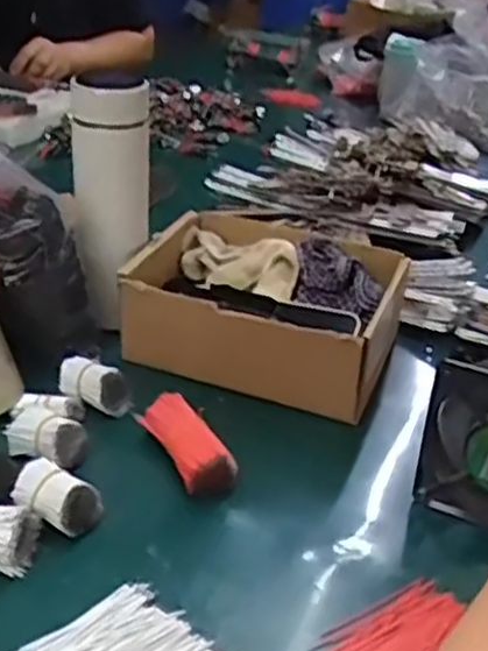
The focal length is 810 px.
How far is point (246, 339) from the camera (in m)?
0.68
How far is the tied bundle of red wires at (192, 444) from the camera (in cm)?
59.3
